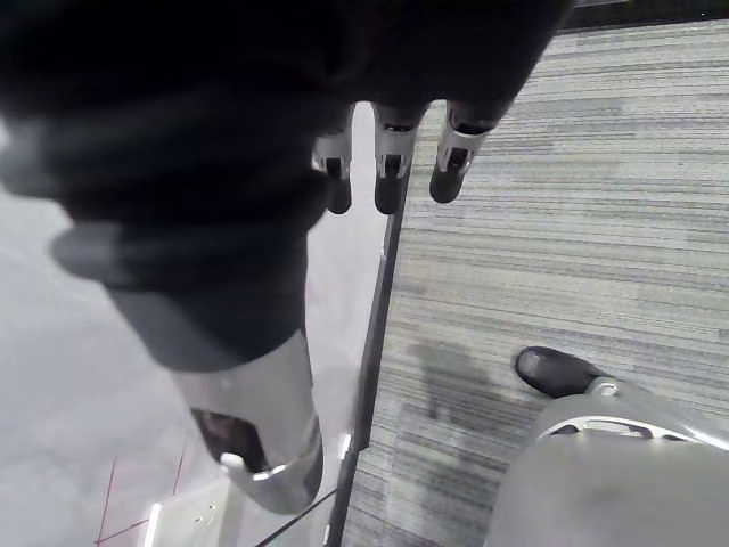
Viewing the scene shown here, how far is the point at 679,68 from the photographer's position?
1.812 feet

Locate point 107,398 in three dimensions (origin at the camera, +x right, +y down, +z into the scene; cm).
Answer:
(-17.5, 8.0, 24.1)

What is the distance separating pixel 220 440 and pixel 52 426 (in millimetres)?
224

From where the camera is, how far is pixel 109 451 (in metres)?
0.24

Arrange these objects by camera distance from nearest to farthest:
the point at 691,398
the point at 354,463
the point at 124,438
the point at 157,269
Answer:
the point at 157,269 < the point at 124,438 < the point at 691,398 < the point at 354,463

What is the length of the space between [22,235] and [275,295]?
223mm

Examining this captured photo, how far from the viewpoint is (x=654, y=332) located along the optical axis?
503 mm

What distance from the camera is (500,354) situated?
1.927ft

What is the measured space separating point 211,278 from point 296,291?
0.02m

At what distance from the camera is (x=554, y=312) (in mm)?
565

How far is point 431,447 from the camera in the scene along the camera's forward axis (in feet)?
1.99

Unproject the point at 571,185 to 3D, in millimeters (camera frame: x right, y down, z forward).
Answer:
(375, -174, 594)

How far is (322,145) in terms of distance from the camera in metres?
0.12

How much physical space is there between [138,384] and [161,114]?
10.95 inches

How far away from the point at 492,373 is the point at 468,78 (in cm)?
59.6

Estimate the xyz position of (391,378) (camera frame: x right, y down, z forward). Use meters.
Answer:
(0.070, 0.181, 0.667)

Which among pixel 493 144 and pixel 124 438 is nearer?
pixel 124 438

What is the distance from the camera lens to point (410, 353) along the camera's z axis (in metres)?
0.66

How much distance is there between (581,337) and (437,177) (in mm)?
517

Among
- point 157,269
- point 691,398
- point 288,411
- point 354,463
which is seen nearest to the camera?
point 157,269

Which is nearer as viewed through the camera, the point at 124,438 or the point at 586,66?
the point at 124,438

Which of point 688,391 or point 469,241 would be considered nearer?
point 688,391

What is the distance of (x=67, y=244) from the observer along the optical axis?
0.167 feet
